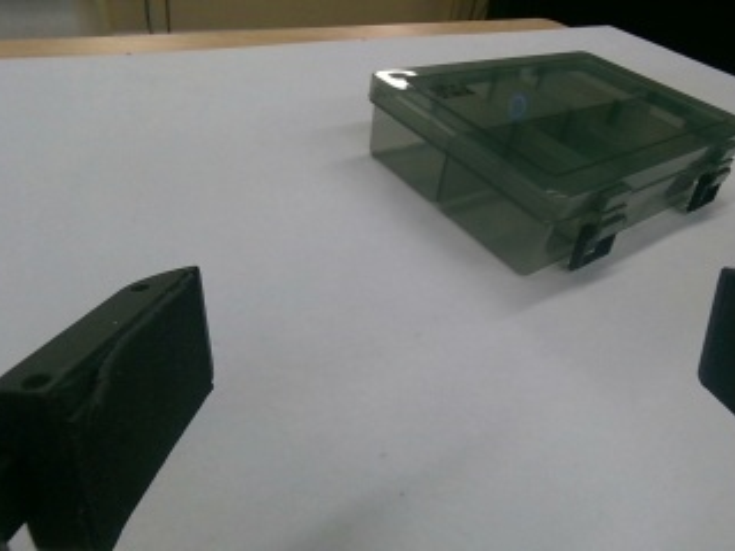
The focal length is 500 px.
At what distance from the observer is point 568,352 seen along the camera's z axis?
19.4 cm

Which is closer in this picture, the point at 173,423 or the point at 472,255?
the point at 173,423

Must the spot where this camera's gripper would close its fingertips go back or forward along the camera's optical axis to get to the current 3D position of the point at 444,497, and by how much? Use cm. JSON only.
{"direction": "forward", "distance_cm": 3.4}

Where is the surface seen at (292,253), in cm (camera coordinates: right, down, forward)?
(-3.2, -1.0, 22.0)

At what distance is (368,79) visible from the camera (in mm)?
386

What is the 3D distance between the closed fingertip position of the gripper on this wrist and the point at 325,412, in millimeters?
74

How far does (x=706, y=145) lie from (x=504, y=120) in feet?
0.374

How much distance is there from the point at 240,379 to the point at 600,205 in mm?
164

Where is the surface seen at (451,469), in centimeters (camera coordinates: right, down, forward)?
(2.6, 6.0, 15.2)

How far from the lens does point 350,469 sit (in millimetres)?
149

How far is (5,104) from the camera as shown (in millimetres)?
288

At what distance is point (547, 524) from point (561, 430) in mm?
35

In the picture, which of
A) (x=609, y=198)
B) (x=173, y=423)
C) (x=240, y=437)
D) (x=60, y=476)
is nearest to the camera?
(x=60, y=476)

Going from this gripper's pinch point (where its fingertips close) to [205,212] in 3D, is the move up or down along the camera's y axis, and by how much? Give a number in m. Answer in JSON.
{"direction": "up", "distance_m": 0.031}

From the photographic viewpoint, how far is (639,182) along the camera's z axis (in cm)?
22.8

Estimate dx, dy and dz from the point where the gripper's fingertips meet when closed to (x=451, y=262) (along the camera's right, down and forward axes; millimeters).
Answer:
(21, -8, 117)

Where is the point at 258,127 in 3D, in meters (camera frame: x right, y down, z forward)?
(-0.065, -0.089, 0.305)

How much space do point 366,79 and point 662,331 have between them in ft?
0.923

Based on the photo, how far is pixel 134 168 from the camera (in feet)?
0.839

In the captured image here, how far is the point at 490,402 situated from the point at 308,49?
13.99 inches

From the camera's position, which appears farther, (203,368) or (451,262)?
(451,262)

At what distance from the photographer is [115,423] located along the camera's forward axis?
6.7 centimetres

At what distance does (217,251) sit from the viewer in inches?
8.53

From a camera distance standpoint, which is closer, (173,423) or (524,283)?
(173,423)

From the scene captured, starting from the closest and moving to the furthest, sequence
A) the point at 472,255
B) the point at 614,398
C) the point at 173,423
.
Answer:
the point at 173,423 < the point at 614,398 < the point at 472,255

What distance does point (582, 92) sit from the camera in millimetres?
305

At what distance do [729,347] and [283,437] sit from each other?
120 mm
